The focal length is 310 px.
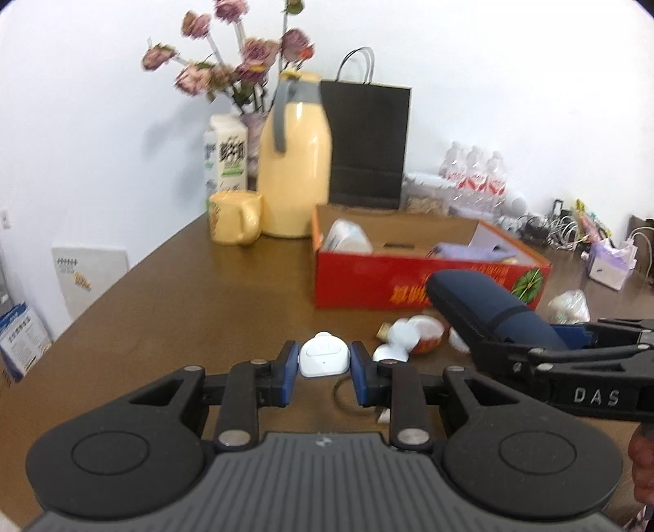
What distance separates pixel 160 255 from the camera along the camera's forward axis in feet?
1.498

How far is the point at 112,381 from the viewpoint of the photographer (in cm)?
20.9

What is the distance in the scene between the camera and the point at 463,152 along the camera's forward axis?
0.712 meters

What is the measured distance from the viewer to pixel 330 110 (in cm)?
61.1

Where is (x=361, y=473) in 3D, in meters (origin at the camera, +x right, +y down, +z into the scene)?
(0.007, 0.038, 0.049)

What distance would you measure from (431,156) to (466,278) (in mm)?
643

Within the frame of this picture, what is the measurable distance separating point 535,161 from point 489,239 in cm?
48.5

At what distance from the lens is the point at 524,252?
0.406 m

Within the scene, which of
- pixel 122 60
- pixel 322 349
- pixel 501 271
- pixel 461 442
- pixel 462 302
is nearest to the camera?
pixel 461 442

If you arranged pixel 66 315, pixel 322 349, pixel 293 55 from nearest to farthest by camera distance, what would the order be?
pixel 322 349
pixel 293 55
pixel 66 315

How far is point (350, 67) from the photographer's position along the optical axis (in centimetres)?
64.5

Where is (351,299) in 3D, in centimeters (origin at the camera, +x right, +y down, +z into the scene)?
(3.0, 2.9, 34.3)

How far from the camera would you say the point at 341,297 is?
341 mm

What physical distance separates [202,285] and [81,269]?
907 mm

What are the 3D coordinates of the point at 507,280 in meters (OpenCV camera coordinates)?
(0.236, 0.009, 0.343)

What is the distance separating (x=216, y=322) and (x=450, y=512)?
12.03 inches

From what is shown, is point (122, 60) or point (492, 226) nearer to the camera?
point (492, 226)

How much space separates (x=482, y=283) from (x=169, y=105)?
871mm

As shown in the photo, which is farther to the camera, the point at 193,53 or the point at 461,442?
the point at 193,53

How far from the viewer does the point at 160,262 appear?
0.433 meters

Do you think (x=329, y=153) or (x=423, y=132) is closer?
(x=329, y=153)

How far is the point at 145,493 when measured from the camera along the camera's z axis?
3.7 centimetres

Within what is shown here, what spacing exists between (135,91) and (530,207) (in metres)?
1.253
